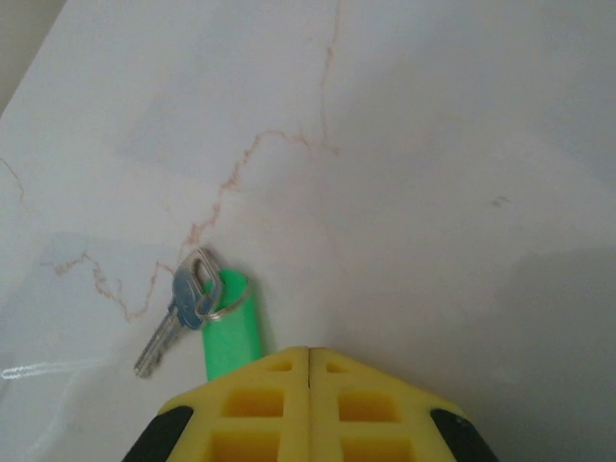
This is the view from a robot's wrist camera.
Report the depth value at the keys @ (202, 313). Around 0.113 metres.
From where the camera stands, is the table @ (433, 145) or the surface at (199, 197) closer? Looks like the table @ (433, 145).
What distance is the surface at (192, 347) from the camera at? 0.122 metres or so.
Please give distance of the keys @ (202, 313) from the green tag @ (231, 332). Roughly 0.012 metres in a straight line.
